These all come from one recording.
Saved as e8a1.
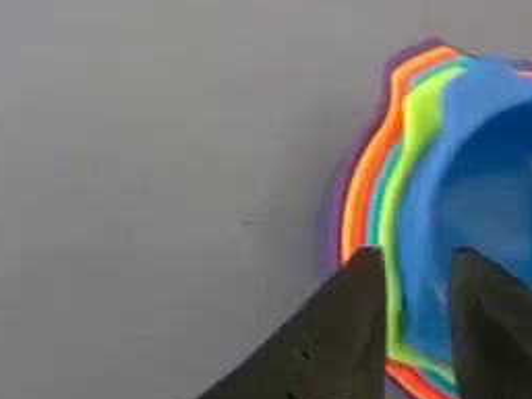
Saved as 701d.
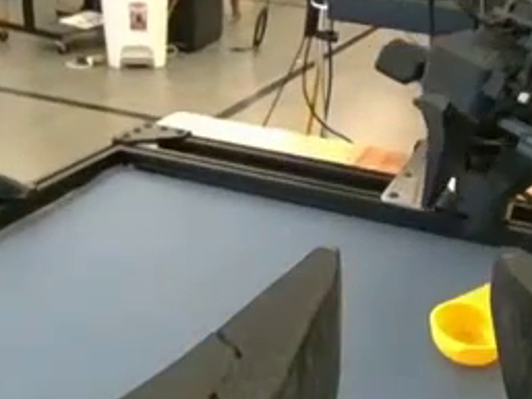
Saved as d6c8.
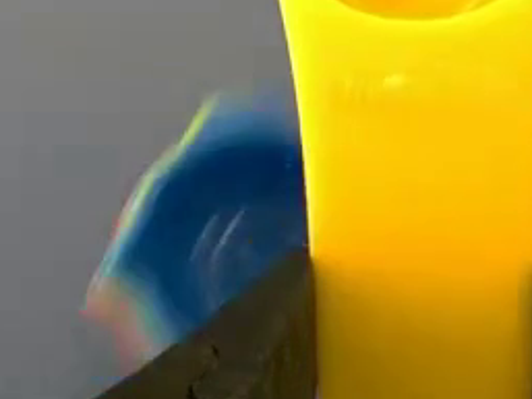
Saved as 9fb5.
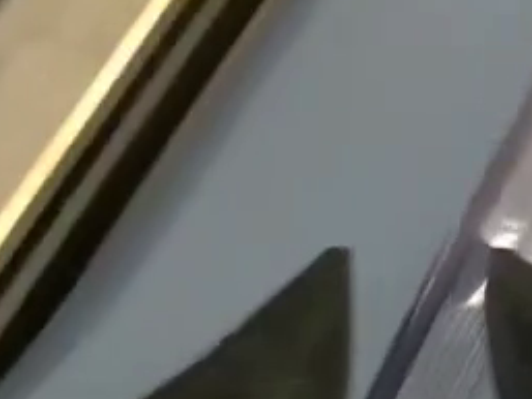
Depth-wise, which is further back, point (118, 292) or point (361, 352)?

point (118, 292)

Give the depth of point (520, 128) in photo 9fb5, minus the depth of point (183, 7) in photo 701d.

-4.203 metres

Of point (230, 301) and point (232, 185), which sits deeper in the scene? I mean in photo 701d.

point (232, 185)

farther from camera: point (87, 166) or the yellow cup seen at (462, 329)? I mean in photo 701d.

point (87, 166)

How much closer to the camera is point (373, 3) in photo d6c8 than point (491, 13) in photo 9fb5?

0.105 metres

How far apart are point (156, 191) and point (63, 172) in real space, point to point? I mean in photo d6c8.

0.088 metres

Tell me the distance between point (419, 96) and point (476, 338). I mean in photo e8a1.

0.058 metres

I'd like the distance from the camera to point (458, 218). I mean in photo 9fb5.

0.196 metres

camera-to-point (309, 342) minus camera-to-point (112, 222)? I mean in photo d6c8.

-0.148 metres

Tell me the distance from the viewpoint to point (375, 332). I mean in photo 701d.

0.467 metres

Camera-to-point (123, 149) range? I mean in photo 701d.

0.711 metres

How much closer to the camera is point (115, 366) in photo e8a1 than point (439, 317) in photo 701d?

0.265 metres

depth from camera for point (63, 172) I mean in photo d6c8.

0.245 metres

